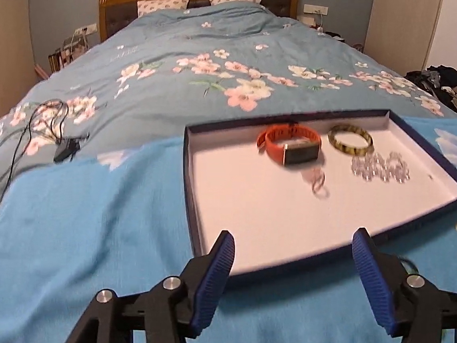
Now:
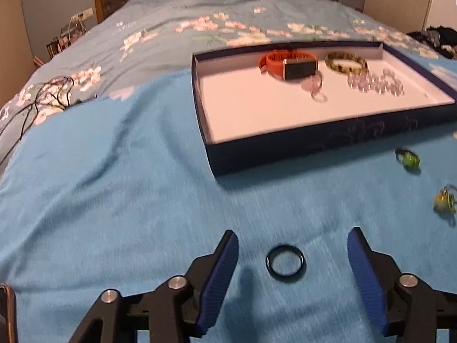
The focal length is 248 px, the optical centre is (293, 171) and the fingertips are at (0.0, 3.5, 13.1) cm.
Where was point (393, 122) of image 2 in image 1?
[396, 231]
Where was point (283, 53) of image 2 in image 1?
[284, 127]
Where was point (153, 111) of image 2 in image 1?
[142, 195]
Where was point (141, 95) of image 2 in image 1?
[130, 169]
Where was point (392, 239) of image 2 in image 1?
out of view
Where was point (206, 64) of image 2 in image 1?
[200, 137]
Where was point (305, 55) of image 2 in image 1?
[307, 131]
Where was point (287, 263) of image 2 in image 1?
out of view
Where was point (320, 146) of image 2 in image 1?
[319, 266]
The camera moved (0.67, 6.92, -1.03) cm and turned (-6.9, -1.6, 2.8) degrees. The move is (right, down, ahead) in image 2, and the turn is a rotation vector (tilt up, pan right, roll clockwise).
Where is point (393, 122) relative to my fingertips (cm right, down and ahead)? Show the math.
Same point in image 1: (396, 231)
Lens distortion: too large to triangulate
Depth ≈ 21.0 cm
Right of the camera ≈ 9.2 cm
Down from the camera ≈ -4.5 cm
Offset = (right, down, depth) − fingertips = (9.2, -4.5, 21.0) − (0.0, 3.5, 13.1) = (9.2, -8.0, 7.9) cm
Between the fingers? no
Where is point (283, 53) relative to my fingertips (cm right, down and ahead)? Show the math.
Same point in image 1: (284, 127)
Lens distortion: too large to triangulate
Depth ≈ 30.5 cm
Right of the camera ≈ -1.2 cm
Down from the camera ≈ -15.8 cm
Offset = (right, down, depth) − fingertips = (-1.2, -15.8, 30.5) − (0.0, 3.5, 13.1) = (-1.2, -19.3, 17.4) cm
Between the fingers? no
